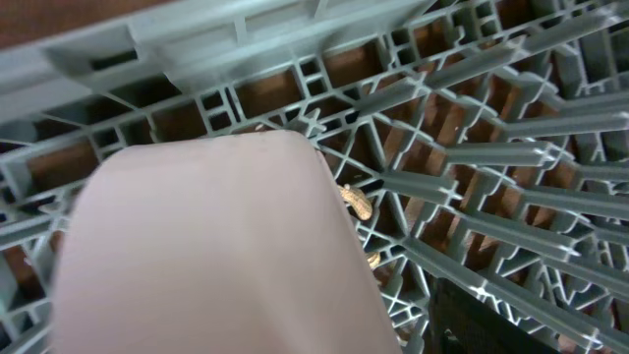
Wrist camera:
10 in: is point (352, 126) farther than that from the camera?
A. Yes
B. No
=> B. No
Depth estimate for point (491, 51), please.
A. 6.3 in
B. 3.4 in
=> A. 6.3 in
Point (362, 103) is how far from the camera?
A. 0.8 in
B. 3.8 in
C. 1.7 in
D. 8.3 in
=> D. 8.3 in
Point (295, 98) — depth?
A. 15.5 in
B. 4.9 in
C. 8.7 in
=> C. 8.7 in
